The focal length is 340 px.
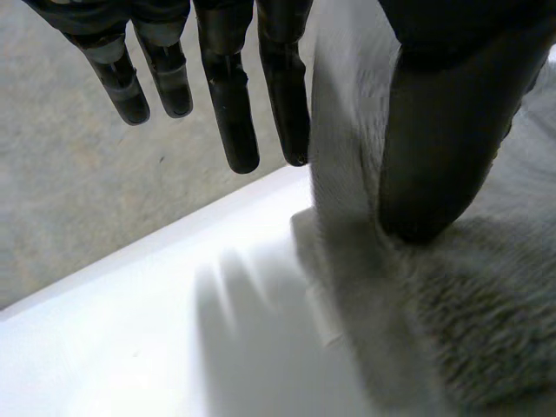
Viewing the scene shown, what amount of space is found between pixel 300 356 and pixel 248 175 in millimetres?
479

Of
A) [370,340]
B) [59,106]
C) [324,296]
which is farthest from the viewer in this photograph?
[59,106]

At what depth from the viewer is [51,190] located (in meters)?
0.516

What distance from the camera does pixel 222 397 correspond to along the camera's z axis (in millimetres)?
121

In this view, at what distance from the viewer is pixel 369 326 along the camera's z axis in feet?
0.397

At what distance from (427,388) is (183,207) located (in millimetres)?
519

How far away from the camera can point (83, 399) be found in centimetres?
16.3

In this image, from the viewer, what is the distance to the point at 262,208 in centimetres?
35.5

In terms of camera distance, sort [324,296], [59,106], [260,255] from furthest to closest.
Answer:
[59,106], [260,255], [324,296]

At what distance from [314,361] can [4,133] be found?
0.575 meters

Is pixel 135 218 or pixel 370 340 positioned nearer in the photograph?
pixel 370 340

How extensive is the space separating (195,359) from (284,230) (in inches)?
4.80

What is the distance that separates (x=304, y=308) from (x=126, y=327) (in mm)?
130

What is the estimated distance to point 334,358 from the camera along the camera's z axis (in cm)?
11.5

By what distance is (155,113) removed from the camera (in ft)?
1.740

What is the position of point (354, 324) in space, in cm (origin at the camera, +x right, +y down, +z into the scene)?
(2.8, 4.2, 12.5)

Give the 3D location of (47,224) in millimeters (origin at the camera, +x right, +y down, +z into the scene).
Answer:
(-359, 21, 524)

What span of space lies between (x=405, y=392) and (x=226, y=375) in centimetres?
6.8

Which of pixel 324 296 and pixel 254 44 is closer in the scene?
pixel 324 296

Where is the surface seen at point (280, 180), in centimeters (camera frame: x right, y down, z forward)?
(0.2, -4.6, 50.3)

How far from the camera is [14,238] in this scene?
517 millimetres

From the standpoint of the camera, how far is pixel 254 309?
0.545 feet

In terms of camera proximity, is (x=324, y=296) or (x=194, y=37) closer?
(x=324, y=296)
